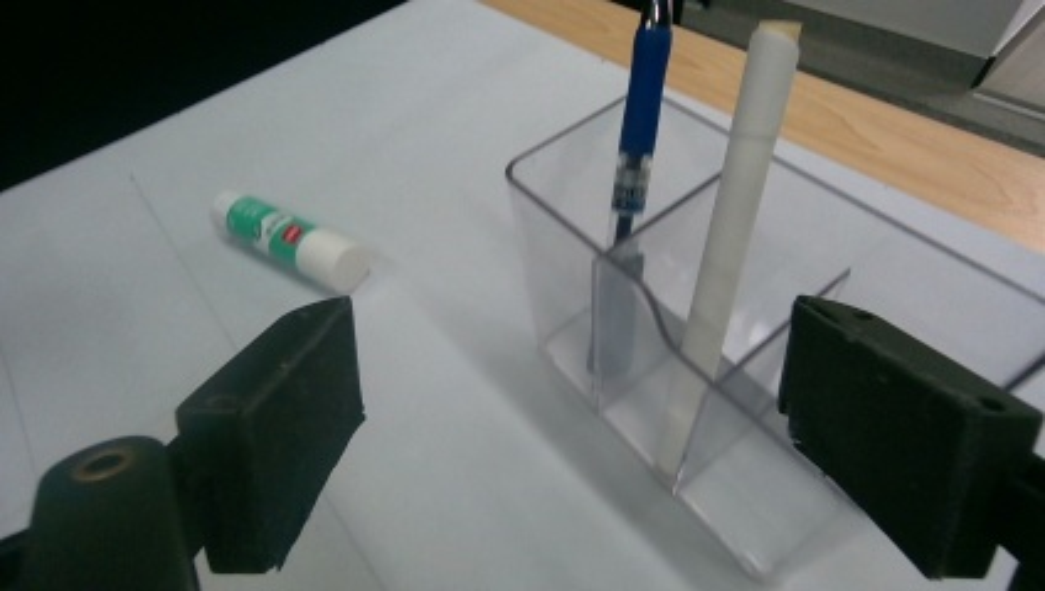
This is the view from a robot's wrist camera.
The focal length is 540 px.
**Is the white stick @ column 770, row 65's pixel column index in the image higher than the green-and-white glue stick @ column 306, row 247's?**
yes

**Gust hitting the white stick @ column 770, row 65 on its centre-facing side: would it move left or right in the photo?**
right

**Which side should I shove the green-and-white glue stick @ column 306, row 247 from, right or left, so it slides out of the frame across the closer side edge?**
right

